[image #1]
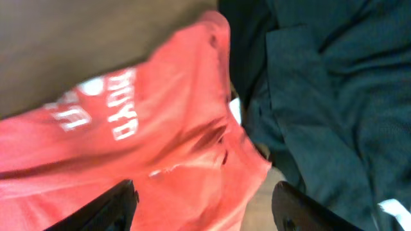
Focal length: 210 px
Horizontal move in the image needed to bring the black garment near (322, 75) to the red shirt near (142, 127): left.
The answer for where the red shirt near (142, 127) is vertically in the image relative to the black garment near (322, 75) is down.
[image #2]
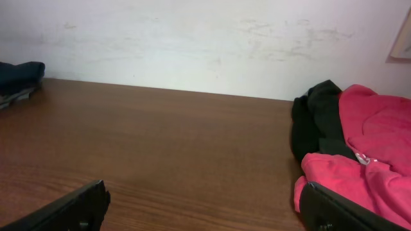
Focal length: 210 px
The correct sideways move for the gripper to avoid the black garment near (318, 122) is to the left.
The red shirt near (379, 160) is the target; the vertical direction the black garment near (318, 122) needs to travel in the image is down.
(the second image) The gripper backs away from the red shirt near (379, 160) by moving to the left.
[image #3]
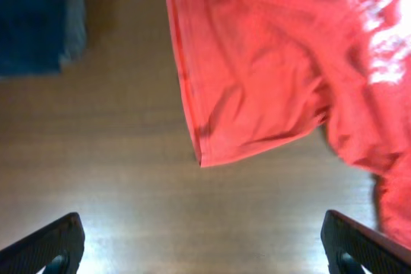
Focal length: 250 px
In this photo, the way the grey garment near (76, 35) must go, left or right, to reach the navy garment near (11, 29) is left.
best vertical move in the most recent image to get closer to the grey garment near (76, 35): up
